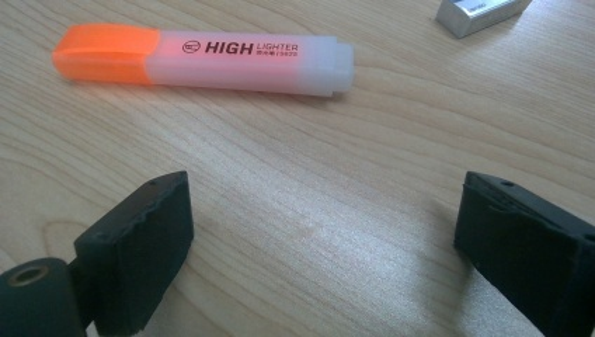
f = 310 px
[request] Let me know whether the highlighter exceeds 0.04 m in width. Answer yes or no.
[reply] no
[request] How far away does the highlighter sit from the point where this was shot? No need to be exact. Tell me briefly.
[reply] Approximately 0.12 m.
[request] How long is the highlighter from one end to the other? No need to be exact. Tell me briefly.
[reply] 0.12 m end to end.
